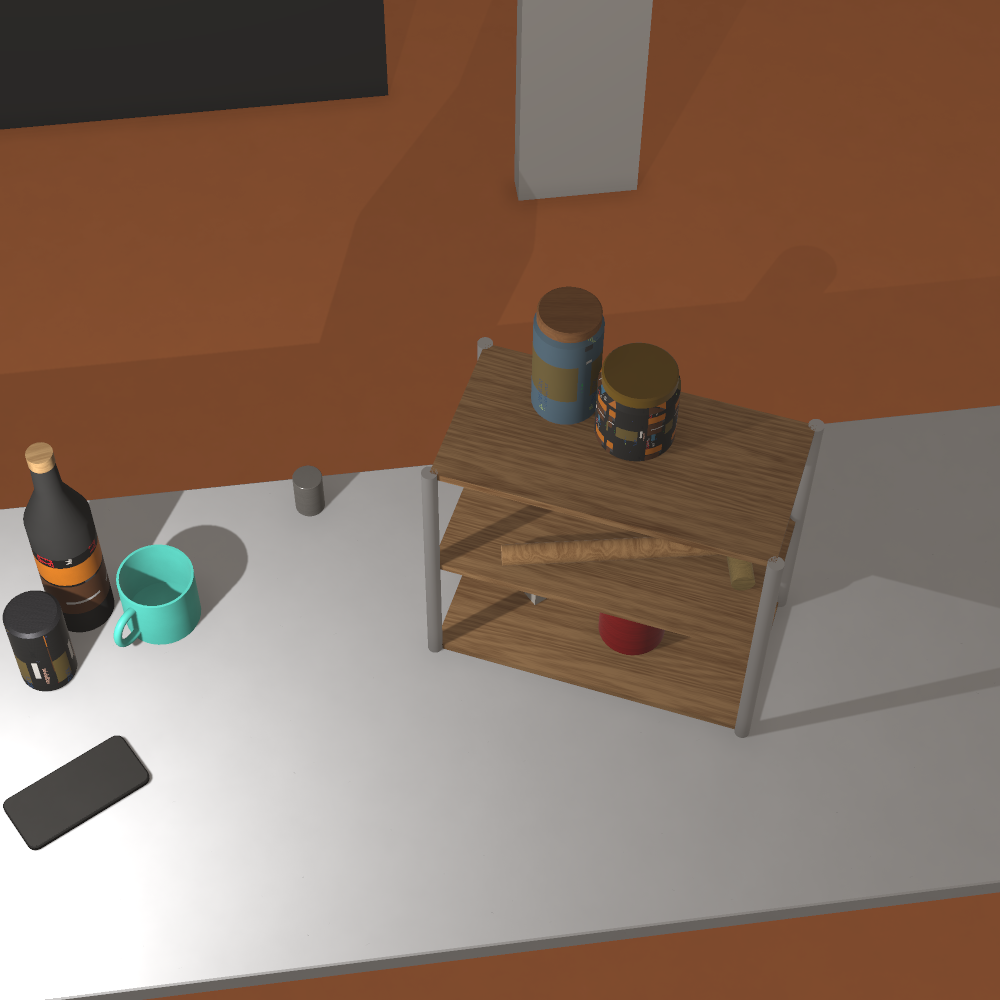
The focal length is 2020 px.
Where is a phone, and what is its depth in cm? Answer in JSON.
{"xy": [76, 792], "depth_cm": 228.3}
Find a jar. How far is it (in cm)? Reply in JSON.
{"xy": [567, 355], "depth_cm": 207.9}
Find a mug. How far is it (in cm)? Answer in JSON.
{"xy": [157, 596], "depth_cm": 244.8}
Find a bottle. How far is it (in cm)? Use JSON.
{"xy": [66, 545], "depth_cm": 228.1}
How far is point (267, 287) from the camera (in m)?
3.94
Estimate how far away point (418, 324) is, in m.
3.88
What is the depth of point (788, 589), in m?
2.42
